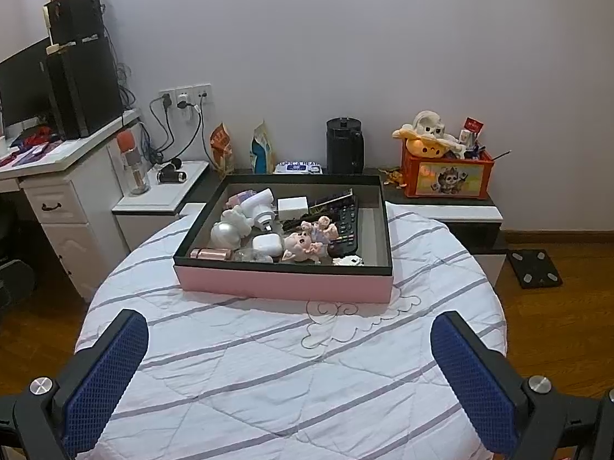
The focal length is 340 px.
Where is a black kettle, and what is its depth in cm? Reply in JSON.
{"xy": [344, 145], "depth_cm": 121.3}
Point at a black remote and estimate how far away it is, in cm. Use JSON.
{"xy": [344, 228], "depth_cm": 51.4}
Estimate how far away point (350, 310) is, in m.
0.405
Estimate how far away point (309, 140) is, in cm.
137.7
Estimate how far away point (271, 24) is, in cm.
113.5
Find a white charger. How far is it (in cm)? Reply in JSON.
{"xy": [292, 206], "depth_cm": 56.5}
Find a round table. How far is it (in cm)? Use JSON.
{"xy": [294, 391], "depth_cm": 31.8}
